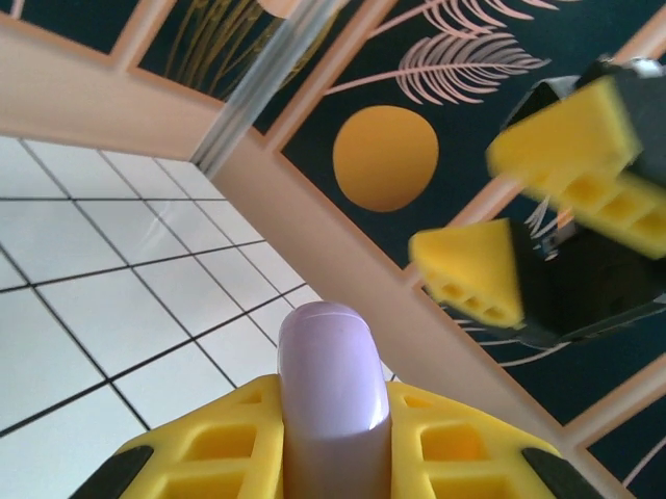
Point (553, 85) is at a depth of 8 inches.
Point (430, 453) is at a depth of 3 inches.
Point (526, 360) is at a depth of 26 inches.
